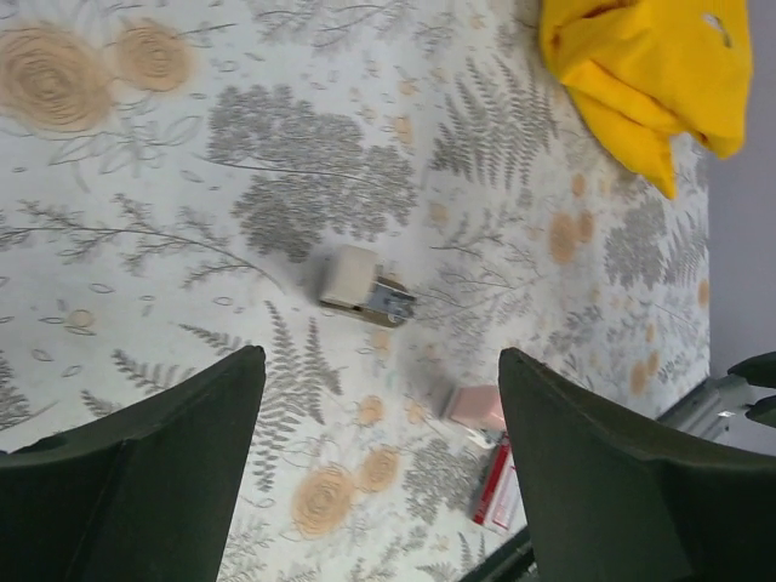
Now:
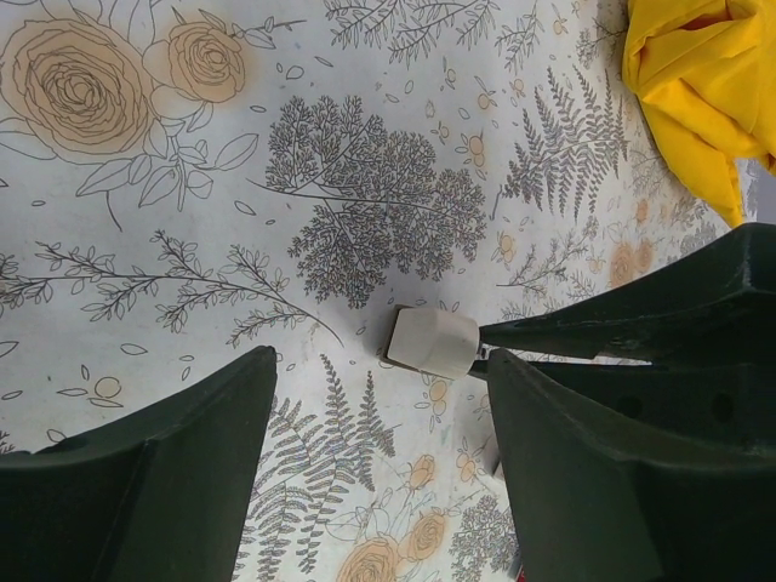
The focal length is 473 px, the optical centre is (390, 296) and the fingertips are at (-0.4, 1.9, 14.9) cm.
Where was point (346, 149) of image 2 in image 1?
[278, 129]
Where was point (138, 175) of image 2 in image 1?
[99, 149]
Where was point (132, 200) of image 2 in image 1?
[95, 169]
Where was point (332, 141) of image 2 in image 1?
[266, 122]
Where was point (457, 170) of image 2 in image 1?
[384, 146]
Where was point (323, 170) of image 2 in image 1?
[258, 146]
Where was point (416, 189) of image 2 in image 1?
[346, 163]
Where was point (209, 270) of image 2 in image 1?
[162, 227]
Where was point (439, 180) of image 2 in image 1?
[367, 155]
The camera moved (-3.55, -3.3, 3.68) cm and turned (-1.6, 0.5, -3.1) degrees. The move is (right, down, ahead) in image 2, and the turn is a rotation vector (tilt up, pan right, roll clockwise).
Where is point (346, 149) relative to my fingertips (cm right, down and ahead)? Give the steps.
Same point in image 1: (278, 129)
Lens distortion: small
With the camera's turn undone = (278, 129) rotated by (1.6, -0.5, 3.1) degrees = (282, 108)
Shift in x = 282 - 346 = -64 px
Pixels from centre = 282 - 390 = -108 px
Depth = (focal length * move right - pixels from centre * move ahead) / shift = (473 * (-3.55) - (-108) * 3.68) / (-64) = (-1679.15 - (-397.44)) / (-64) = -1281.71 / (-64) = 20.0 cm
Right of the camera = (x - centre x) * depth / focal length = (346 - 390) * 20.0 / 473 = -1.9 cm
Down from the camera = (y - centre y) * depth / focal length = (149 - 296) * 20.0 / 473 = -6.2 cm
Offset = (right, down, depth) - fingertips = (-1.9, -6.2, 20.0) - (-0.4, 1.9, 14.9) = (-1.5, -8.1, 5.1) cm
Between the fingers? no
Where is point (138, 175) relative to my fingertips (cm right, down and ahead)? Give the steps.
Same point in image 1: (99, 149)
Lens distortion: small
With the camera's turn undone = (99, 149) rotated by (1.6, -0.5, 3.1) degrees = (99, 118)
Shift in y = 118 - 175 = -57 px
Pixels from centre = 118 - 296 = -178 px
Depth = (focal length * move down - pixels from centre * move ahead) / shift = (473 * (-3.3) - (-178) * 3.68) / (-57) = (-1560.9 - (-655.04)) / (-57) = -905.86 / (-57) = 15.9 cm
Right of the camera = (x - centre x) * depth / focal length = (138 - 390) * 15.9 / 473 = -8.5 cm
Down from the camera = (y - centre y) * depth / focal length = (175 - 296) * 15.9 / 473 = -4.1 cm
Offset = (right, down, depth) - fingertips = (-8.5, -4.1, 15.9) - (-0.4, 1.9, 14.9) = (-8.1, -6.0, 1.0) cm
Between the fingers? no
